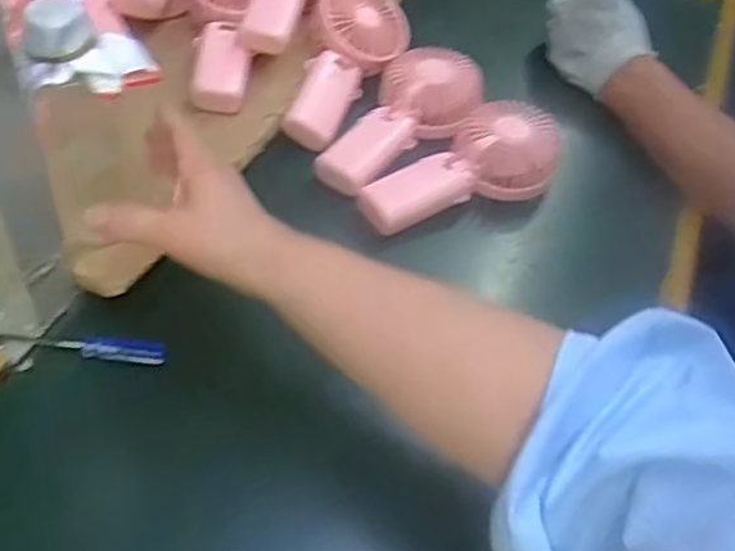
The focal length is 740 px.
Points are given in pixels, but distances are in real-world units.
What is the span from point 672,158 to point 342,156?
28.7cm

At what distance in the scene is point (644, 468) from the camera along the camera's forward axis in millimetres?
298

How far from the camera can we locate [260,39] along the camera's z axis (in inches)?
24.21

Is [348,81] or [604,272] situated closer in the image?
[348,81]

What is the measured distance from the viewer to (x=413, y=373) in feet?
1.30

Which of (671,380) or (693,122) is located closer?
(671,380)

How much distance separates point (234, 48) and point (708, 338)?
435 millimetres

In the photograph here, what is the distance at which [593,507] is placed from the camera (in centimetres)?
30.8

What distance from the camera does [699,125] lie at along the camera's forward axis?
0.64 metres

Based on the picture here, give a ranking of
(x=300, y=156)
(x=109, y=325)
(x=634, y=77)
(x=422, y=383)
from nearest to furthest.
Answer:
(x=422, y=383) < (x=109, y=325) < (x=300, y=156) < (x=634, y=77)

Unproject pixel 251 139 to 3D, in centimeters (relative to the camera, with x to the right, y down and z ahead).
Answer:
(-9.7, -11.3, 60.8)

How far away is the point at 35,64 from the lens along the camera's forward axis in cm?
39.9

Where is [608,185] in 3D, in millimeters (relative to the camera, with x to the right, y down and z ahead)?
(230, -87, 717)

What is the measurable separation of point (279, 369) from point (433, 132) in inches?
9.49

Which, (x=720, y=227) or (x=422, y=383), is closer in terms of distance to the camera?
(x=422, y=383)

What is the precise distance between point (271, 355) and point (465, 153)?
0.23m

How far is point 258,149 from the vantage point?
0.61 metres

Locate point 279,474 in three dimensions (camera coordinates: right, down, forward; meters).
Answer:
(-0.066, 0.148, 0.559)

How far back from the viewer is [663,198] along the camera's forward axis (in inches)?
26.17

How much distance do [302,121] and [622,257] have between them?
0.34 meters

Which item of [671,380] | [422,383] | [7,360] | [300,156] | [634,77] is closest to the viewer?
[671,380]

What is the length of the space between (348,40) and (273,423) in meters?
0.34

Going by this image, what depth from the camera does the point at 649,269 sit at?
27.49 inches
